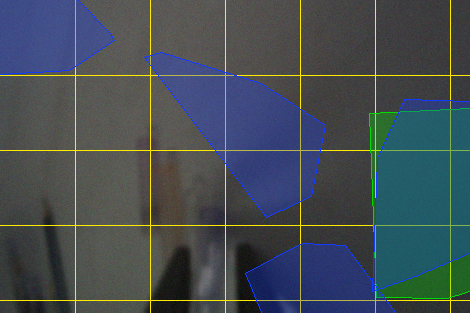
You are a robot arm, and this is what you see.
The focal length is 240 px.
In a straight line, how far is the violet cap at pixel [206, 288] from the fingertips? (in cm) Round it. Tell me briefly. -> The violet cap at pixel [206, 288] is located 2 cm from the end effector's fingertips.
